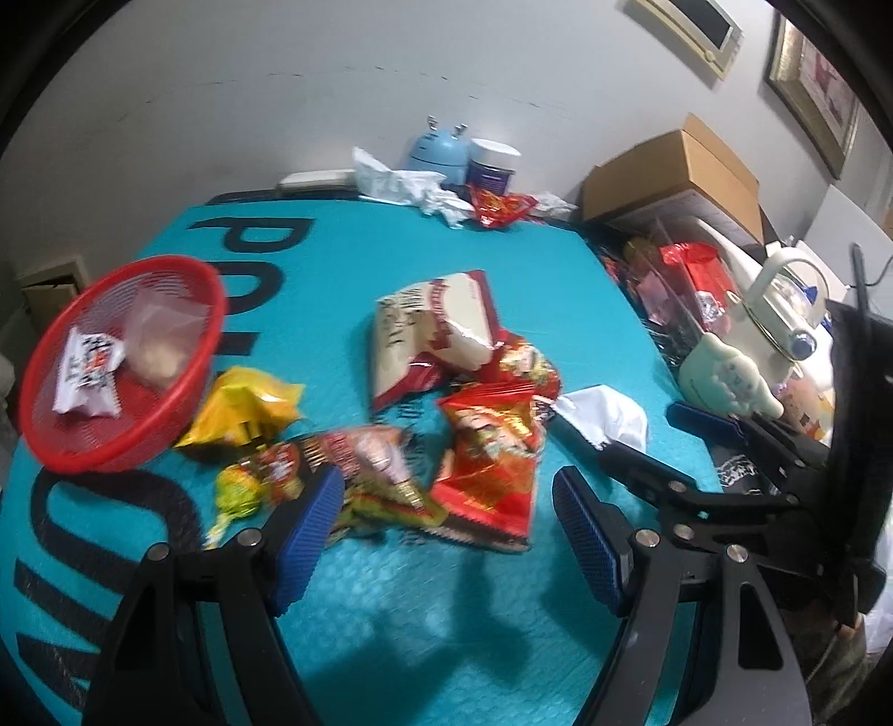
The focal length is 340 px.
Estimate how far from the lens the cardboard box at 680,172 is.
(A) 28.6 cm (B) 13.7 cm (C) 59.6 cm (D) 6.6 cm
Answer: A
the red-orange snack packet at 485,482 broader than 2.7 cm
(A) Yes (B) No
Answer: A
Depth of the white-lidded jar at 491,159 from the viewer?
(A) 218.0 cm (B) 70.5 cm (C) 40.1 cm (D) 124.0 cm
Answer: C
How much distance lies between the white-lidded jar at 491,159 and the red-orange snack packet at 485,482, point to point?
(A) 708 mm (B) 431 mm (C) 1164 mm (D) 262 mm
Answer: B
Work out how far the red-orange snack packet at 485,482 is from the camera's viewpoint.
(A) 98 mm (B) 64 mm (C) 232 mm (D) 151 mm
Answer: D
